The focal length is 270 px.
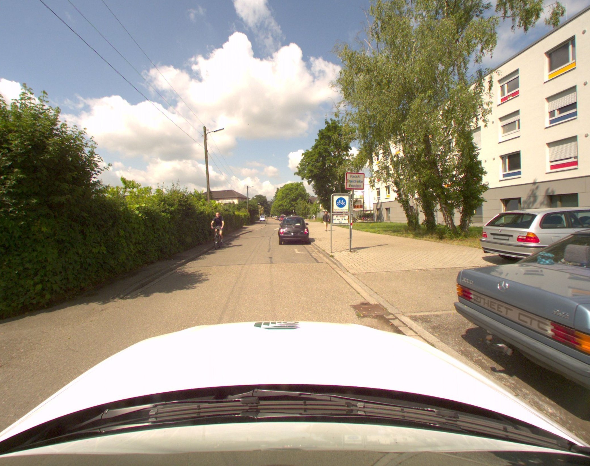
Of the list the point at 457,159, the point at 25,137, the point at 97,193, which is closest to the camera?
the point at 25,137

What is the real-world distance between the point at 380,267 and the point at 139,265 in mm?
7093

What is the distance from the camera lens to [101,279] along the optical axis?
6.15 metres

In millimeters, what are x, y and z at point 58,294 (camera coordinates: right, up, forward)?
(-4405, -1125, 4787)

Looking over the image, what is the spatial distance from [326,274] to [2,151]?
6.67m

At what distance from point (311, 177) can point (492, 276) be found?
119 ft

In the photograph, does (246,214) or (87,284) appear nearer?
(87,284)

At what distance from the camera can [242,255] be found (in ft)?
35.2

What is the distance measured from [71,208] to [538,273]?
700cm

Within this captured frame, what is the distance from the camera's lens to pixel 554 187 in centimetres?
1803

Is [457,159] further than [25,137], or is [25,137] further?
[457,159]

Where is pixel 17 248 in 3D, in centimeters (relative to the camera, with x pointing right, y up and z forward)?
(-461, -26, 418)

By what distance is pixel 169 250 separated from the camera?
34.4ft

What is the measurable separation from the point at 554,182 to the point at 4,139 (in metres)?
24.8

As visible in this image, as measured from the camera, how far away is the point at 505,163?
71.4ft

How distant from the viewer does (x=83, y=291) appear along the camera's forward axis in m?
5.42

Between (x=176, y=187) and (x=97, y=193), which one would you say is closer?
(x=97, y=193)

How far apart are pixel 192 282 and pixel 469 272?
5425mm

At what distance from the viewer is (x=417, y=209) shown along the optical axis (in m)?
17.7

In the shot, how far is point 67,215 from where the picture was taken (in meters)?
4.81

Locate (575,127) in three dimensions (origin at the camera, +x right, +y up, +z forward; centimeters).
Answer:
(1577, 595, 1661)

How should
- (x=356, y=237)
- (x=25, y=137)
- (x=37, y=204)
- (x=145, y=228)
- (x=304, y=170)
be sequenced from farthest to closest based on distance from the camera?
1. (x=304, y=170)
2. (x=356, y=237)
3. (x=145, y=228)
4. (x=37, y=204)
5. (x=25, y=137)

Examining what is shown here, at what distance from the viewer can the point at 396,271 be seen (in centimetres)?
722
